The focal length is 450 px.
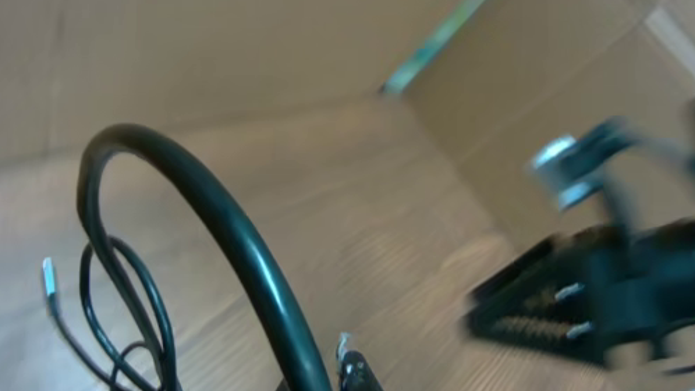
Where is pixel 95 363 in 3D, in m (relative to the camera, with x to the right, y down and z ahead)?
(-0.252, 0.168, 0.437)

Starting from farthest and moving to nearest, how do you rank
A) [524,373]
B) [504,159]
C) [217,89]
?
1. [504,159]
2. [524,373]
3. [217,89]

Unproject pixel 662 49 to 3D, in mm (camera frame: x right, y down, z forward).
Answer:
(507, -235, 742)

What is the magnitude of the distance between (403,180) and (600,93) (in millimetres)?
380

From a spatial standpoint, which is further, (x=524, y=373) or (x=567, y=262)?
(x=524, y=373)

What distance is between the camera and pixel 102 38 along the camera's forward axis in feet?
1.44

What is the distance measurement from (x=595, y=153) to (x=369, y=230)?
51.4 centimetres

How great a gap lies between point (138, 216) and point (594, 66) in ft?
2.55

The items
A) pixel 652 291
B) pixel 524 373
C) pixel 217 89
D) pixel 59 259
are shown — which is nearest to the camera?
pixel 652 291

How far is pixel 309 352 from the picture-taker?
0.07m

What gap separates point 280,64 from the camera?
67.9 centimetres

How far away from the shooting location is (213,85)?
0.62 metres

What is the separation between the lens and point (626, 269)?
0.792 ft

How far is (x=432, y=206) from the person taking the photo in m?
0.89

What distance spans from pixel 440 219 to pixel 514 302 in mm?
632

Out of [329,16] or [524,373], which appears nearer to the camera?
[329,16]

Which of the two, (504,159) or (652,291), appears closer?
(652,291)

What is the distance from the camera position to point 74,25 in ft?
1.34

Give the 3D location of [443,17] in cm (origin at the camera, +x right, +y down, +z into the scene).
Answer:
(18.5, -34.4, 88.7)

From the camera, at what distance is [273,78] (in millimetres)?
698

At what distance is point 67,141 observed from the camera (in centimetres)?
52.8

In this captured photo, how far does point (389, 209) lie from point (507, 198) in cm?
30.2

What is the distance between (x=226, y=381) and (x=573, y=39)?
31.12 inches
